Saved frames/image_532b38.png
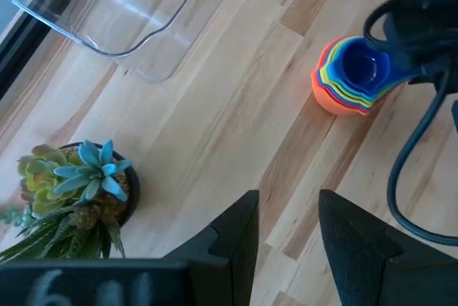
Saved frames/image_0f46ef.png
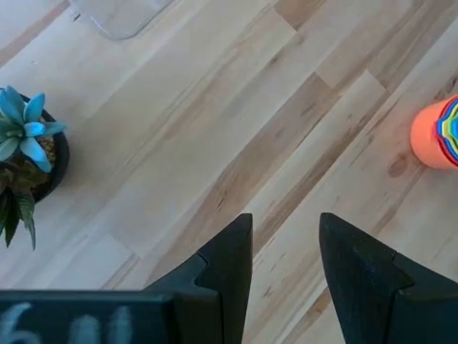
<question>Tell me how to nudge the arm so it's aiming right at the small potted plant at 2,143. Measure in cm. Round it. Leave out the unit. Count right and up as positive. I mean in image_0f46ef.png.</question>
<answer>-19, 0</answer>
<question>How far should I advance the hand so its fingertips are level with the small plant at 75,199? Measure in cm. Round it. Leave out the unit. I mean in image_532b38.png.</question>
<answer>12</answer>
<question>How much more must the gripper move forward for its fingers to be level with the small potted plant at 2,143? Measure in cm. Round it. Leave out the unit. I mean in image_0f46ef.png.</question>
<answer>11</answer>
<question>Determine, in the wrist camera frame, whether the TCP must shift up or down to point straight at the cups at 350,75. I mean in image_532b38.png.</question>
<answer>up</answer>
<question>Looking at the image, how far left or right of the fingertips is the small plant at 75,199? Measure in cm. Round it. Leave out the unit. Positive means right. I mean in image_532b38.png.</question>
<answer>-19</answer>
